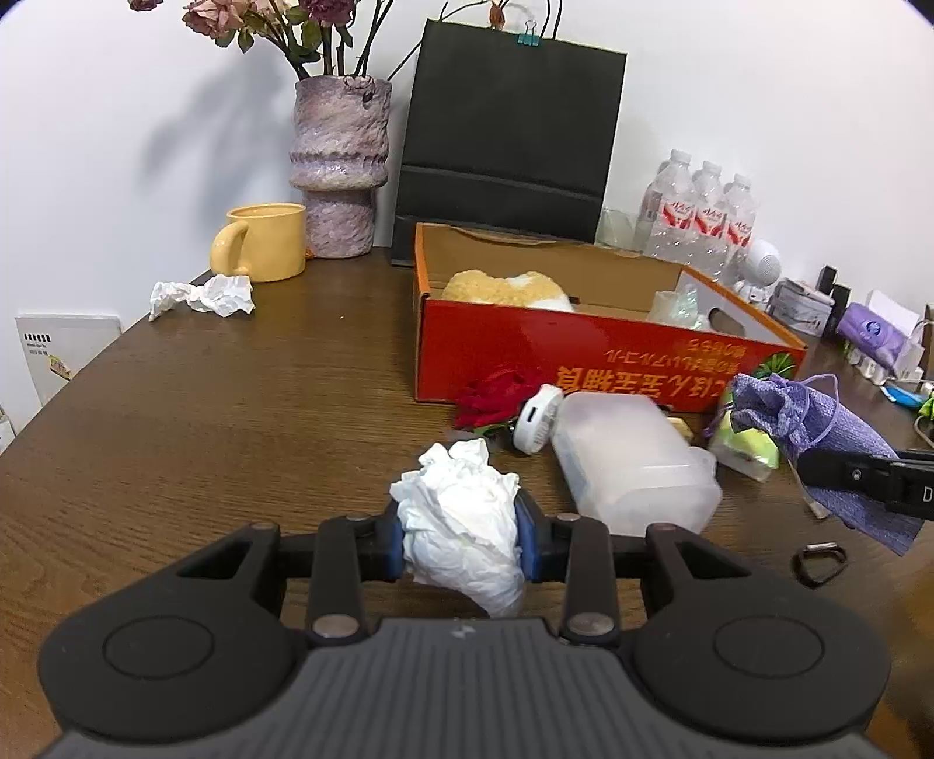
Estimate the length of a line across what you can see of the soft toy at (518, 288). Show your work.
True size ≈ 9.3 cm
Opposite edges: (448, 282), (564, 292)
Size in the image = √((564 − 448)² + (292 − 282)²) = 116 px
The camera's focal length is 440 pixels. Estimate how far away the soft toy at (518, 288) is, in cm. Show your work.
Distance = focal length × true size ÷ size in the image = 440 × 9.3 ÷ 116 = 35.3 cm
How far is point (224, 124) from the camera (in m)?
0.512
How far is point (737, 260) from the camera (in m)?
0.600
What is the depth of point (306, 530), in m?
0.182
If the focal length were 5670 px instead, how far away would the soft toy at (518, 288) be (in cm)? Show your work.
Distance = focal length × true size ÷ size in the image = 5670 × 9.3 ÷ 116 = 454.6 cm
